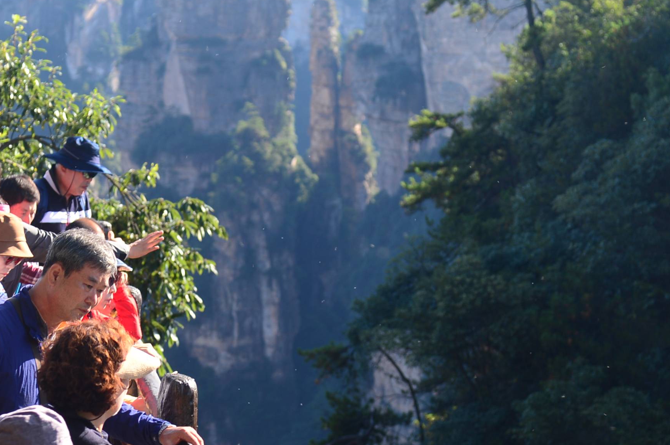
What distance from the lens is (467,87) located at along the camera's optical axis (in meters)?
55.7

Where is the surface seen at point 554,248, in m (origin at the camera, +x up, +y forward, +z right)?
(-0.47, 21.02, 4.11)

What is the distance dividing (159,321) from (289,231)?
161 ft

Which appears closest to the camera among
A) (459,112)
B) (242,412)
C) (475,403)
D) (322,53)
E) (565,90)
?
(475,403)

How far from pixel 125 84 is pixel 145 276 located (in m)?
62.0

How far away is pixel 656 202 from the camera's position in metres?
19.3

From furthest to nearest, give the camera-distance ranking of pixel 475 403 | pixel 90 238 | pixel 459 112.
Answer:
pixel 459 112 → pixel 475 403 → pixel 90 238

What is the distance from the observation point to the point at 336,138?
63.1m

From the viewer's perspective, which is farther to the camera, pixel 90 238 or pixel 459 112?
pixel 459 112

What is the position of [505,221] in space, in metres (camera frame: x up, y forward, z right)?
(0.05, 24.26, 3.72)

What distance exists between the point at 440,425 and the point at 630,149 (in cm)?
609

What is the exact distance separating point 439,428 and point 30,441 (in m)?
18.6

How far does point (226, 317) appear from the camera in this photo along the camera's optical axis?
2170 inches

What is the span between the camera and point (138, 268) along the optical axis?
9.92 m

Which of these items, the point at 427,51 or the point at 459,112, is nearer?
the point at 459,112

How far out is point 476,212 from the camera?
2655 cm

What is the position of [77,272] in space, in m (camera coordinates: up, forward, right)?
(-0.15, 3.11, -0.76)

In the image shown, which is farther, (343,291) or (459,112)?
(343,291)

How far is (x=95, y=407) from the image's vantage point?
272 centimetres

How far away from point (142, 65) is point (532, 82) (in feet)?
152

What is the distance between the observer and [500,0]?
52.5 metres

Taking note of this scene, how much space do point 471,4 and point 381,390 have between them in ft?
52.1

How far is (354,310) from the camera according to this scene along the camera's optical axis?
81.2 feet
